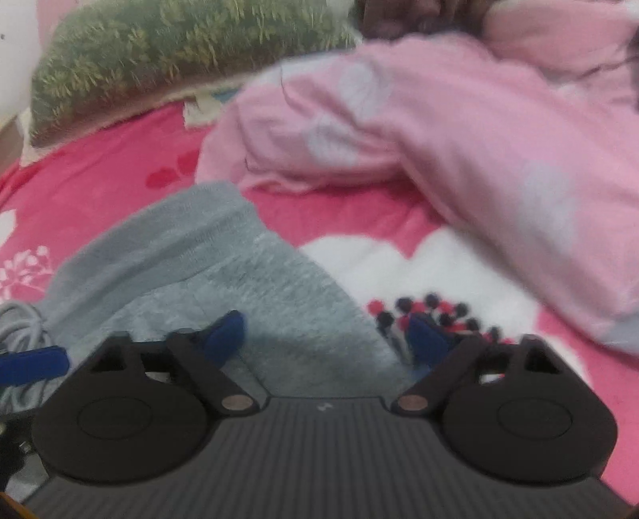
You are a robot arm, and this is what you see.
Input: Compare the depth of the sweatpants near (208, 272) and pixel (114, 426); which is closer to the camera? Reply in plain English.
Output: Going with pixel (114, 426).
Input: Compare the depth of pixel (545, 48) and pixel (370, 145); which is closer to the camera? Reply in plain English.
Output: Going with pixel (370, 145).
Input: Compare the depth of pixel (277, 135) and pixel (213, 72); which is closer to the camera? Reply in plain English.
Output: Going with pixel (277, 135).
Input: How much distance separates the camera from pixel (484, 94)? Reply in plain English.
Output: The depth is 6.7 inches.
